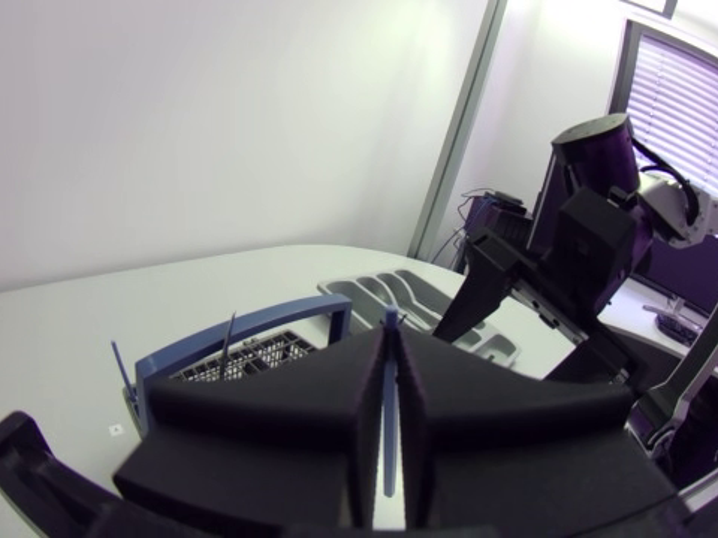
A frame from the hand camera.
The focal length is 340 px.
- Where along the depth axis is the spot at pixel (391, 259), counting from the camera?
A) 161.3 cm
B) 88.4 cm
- B
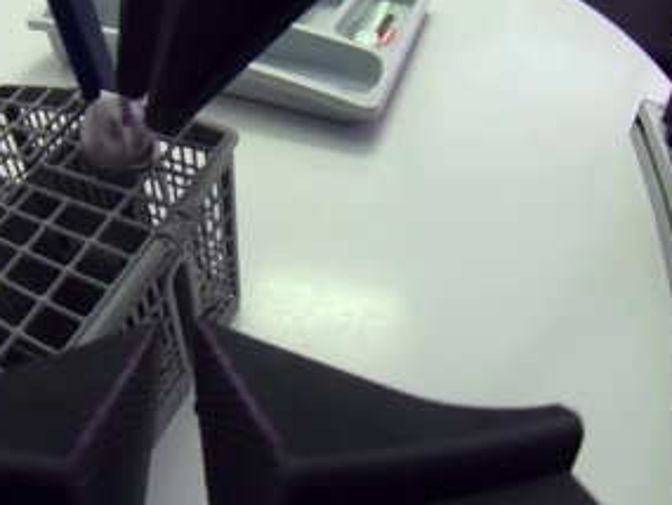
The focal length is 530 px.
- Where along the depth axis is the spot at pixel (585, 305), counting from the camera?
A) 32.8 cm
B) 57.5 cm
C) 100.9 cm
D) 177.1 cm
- A
